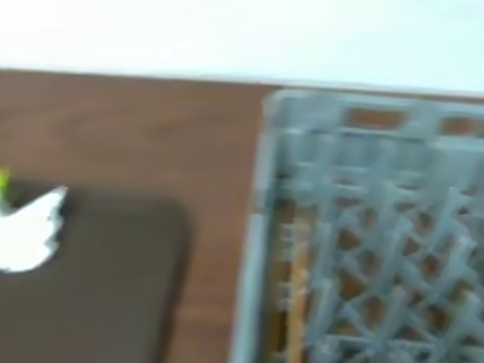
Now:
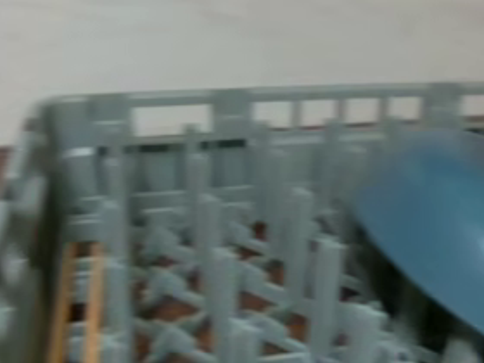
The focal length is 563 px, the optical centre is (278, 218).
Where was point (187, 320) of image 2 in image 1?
[357, 299]
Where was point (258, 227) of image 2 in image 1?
[424, 219]
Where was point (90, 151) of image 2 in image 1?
[304, 132]
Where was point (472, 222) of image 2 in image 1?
out of view
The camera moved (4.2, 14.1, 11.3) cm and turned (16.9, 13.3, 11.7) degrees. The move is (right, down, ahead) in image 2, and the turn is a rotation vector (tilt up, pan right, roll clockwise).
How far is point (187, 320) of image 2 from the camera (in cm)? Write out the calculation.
Match in image 1: (357, 299)
Lens distortion: small
Corrected for the turn = (357, 299) rotated by (-16.9, -13.3, -11.7) degrees = (261, 473)
Parallax in y = 473 − 320 = 153 px
Pixels from centre = 473 − 218 = 255 px
Depth = (focal length × move down − pixels from centre × move ahead) / parallax = (563 × 14.1 − 255 × 11.3) / 153 = (7938.3 − 2881.5) / 153 = 5056.8 / 153 = 33.1 cm
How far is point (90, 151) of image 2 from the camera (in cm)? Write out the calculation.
Match in image 1: (304, 132)
Lens distortion: small
Corrected for the turn = (304, 132) rotated by (-16.9, -13.3, -11.7) degrees = (171, 309)
Parallax in y = 309 − 151 = 158 px
Pixels from centre = 309 − 218 = 91 px
Depth = (focal length × move down − pixels from centre × move ahead) / parallax = (563 × 14.1 − 91 × 11.3) / 158 = (7938.3 − 1028.3) / 158 = 6910 / 158 = 43.7 cm
